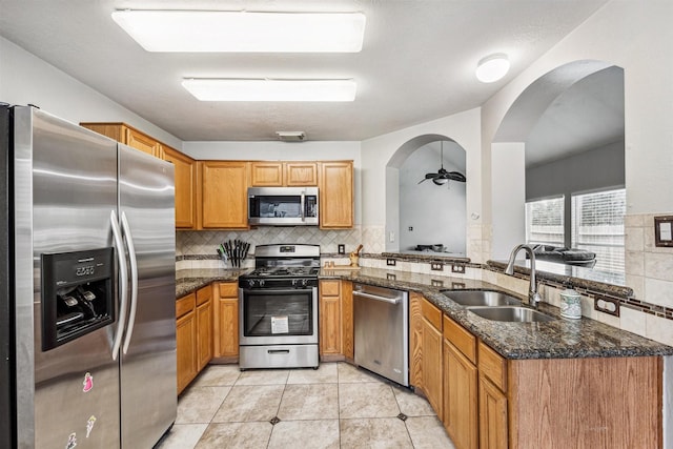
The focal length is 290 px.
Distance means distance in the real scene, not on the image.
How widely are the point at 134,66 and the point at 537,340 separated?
2.76m

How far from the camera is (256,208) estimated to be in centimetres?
321

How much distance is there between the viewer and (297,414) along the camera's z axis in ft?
7.00

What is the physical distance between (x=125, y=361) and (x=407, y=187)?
20.7ft

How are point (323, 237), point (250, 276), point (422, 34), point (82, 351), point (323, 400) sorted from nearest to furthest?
point (82, 351) < point (422, 34) < point (323, 400) < point (250, 276) < point (323, 237)

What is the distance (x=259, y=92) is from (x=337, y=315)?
83.1 inches

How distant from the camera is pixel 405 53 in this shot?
5.90 feet

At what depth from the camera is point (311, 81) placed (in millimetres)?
2113

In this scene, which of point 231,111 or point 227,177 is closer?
point 231,111

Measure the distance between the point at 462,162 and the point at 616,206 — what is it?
3.18m

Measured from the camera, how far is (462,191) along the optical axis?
713 cm

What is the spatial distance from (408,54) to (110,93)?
88.5 inches

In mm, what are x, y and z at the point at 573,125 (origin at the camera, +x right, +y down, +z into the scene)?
(3208, -1337, 3969)

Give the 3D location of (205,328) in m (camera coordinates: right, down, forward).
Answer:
(-1.22, 0.97, 2.73)

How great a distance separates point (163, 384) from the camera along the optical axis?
71.0 inches

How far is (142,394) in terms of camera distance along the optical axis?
1621mm

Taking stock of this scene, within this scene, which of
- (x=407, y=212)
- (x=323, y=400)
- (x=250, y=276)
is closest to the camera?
(x=323, y=400)

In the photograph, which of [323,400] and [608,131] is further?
[608,131]

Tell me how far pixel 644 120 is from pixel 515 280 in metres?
1.21

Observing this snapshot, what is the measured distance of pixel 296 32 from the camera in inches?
59.5

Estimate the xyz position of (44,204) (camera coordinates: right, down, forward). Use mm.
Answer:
(-1088, -74, 1094)

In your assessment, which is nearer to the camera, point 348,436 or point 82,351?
point 82,351

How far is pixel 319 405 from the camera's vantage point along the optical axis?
2.24 metres
